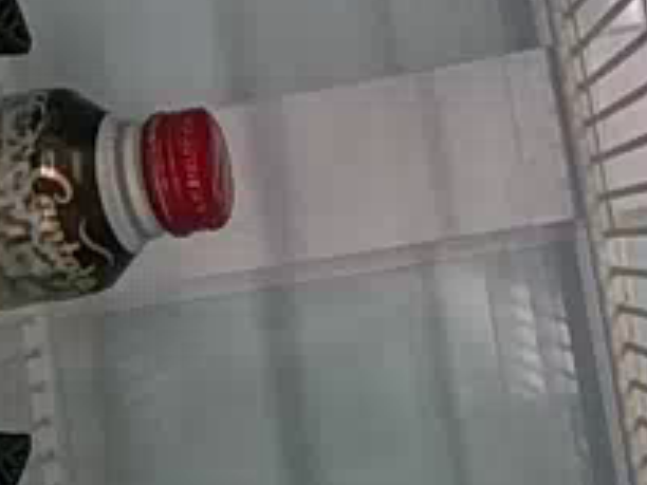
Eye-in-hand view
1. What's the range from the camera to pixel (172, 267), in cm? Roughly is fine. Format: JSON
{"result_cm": 35}
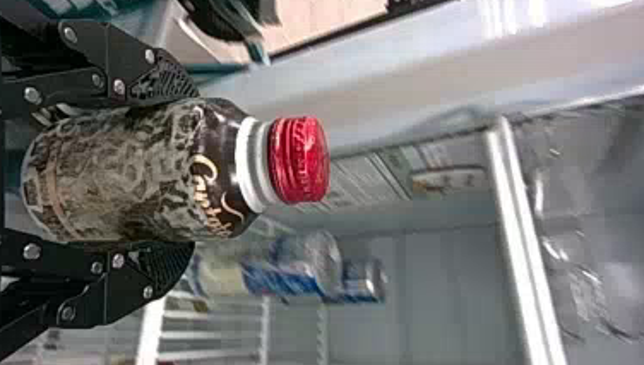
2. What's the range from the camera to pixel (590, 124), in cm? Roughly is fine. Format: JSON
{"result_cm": 28}
